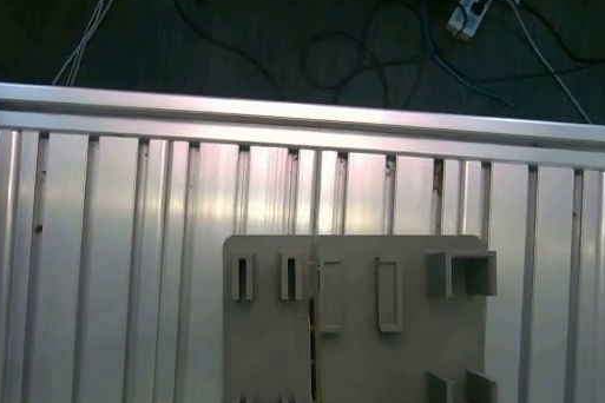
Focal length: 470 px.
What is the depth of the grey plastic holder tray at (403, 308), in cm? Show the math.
Real span ≈ 20.4 cm
Edges: (224, 357), (482, 357)
Span in pixels = 482 − 224 = 258 px
Distance from the camera = focal length × real span / span in pixels = 470 × 20.4 / 258 = 37.2 cm
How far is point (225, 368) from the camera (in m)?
0.363
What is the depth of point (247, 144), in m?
0.377
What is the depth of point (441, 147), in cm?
38.0
